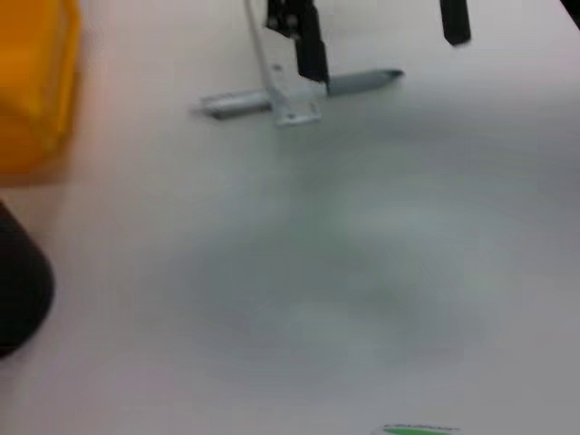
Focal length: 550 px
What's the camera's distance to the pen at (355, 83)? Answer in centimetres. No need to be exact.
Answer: about 38 centimetres
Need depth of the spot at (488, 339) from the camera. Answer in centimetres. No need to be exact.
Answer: about 29 centimetres
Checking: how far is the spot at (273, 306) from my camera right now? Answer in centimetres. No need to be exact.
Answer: about 30 centimetres
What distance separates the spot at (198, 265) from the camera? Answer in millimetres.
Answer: about 315 millimetres
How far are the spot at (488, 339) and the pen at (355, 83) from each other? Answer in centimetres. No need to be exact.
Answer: about 19 centimetres
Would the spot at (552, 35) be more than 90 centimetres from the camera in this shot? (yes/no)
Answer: no
